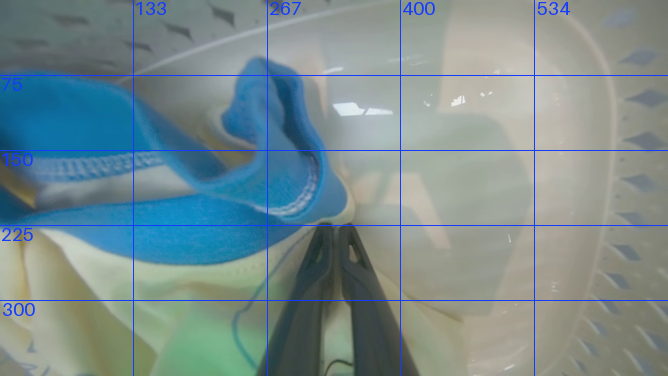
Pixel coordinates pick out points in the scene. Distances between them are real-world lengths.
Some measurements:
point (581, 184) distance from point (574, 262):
4.5 cm
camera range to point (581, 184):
12.4 cm
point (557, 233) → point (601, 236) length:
2.1 cm
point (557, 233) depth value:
13.3 cm
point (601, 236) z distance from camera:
12.8 cm
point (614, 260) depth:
12.4 cm
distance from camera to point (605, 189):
12.0 cm
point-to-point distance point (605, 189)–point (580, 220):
1.9 cm
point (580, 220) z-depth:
12.9 cm
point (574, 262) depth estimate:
13.6 cm
